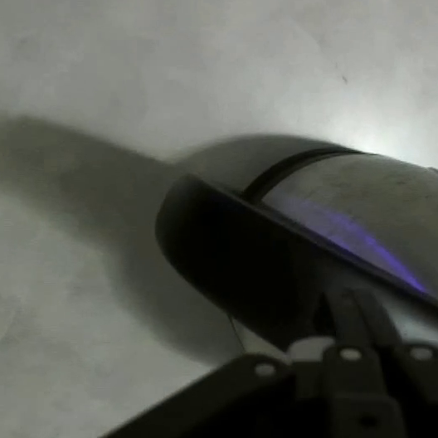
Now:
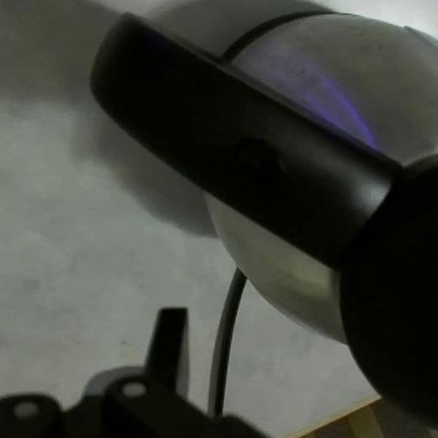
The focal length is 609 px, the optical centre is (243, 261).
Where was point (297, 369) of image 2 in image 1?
out of view
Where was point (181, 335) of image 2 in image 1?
on the gripper
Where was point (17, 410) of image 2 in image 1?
on the gripper
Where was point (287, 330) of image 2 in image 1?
out of view
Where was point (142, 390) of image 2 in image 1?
on the gripper
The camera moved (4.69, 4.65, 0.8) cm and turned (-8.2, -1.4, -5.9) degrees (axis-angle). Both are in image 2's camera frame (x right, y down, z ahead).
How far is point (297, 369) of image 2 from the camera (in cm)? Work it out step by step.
Match in image 1: out of view, so can't triangulate
Depth ≈ 50.3 cm
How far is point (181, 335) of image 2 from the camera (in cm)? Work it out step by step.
Match in image 1: it moves with the camera, so can't triangulate
Depth ≈ 14.0 cm
